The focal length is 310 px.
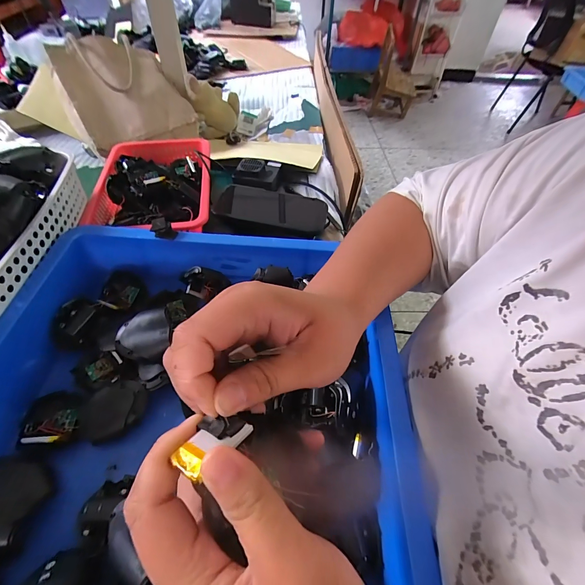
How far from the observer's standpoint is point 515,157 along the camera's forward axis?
23.2 cm

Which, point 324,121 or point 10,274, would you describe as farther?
point 324,121

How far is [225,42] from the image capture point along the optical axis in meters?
1.204

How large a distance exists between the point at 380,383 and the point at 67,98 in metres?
0.693

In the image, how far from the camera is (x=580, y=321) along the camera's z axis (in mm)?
173

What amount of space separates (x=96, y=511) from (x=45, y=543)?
44 mm

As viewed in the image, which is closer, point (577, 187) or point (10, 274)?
point (577, 187)

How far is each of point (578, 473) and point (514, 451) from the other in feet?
0.142

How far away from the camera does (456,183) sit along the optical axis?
0.278 metres

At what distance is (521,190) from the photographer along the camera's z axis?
0.218m

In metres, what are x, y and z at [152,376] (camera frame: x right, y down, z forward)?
(-0.143, 0.086, 0.316)

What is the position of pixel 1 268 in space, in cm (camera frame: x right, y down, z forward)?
(-27.8, -2.3, 29.5)

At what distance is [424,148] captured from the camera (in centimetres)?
237.6

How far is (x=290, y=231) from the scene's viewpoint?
45.9 centimetres

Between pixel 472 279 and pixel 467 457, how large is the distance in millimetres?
134

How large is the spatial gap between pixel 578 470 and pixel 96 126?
748mm

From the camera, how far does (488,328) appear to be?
219 millimetres

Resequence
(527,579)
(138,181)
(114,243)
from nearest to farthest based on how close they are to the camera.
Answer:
(527,579), (114,243), (138,181)

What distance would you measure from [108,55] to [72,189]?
0.335 metres

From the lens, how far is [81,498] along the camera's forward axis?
0.267 metres

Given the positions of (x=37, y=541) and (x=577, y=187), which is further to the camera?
(x=37, y=541)

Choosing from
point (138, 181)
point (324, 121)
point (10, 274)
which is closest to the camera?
point (10, 274)

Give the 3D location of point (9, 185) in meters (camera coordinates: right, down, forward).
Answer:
(-0.303, -0.115, 0.331)
